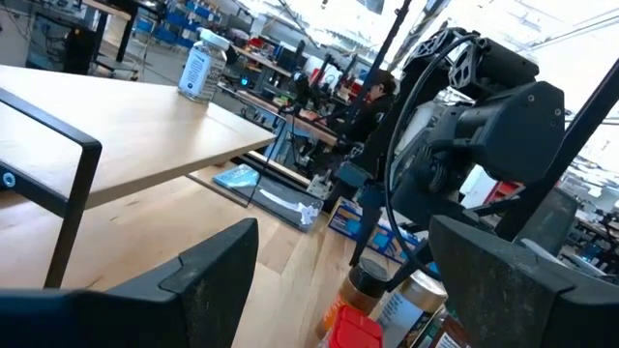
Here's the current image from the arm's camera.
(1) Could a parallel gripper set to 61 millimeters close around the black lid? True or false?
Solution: true
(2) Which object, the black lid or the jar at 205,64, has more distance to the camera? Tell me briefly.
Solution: The jar.
